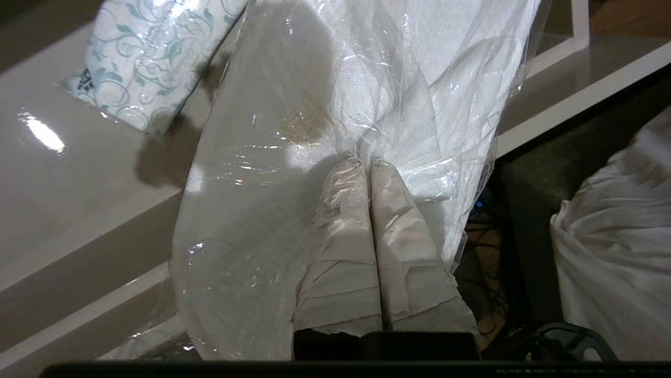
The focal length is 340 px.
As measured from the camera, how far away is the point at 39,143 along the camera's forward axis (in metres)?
0.352

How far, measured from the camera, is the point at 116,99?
312 mm

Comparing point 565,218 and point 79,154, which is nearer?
point 79,154

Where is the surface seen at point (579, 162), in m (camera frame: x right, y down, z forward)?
(0.546, -0.060, 0.763)

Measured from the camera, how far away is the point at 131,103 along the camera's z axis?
0.318m

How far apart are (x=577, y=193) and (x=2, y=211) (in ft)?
3.120

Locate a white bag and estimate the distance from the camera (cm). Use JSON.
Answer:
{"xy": [613, 237], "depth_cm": 63.8}

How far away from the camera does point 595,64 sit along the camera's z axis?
0.264 metres

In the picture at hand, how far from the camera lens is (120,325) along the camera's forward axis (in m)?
0.281

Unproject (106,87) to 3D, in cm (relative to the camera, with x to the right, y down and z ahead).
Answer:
(-21.2, -9.2, 30.5)

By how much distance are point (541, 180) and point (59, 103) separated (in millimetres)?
874

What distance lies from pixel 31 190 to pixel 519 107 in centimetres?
50.3

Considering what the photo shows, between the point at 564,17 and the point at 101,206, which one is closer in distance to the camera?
the point at 564,17

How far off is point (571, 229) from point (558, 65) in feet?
1.803

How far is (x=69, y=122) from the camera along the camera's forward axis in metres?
0.350

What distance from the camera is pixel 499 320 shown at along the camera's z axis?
1.312 m

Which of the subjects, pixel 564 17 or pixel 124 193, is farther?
pixel 124 193

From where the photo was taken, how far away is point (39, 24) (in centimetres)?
30.8
